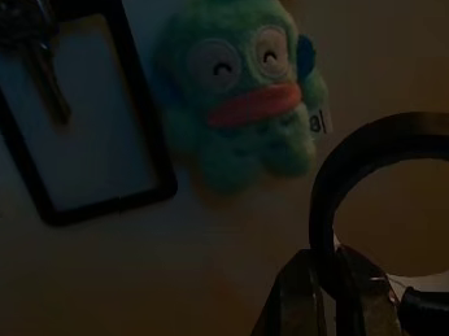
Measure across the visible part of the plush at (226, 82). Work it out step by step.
True span ≈ 7.8 cm
Endpoints: (161, 100), (314, 60)
Span in pixels = √((314 − 161)² + (100 − 60)²) = 158 px
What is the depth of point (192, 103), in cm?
23.7
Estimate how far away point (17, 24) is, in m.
0.207
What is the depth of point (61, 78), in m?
0.227
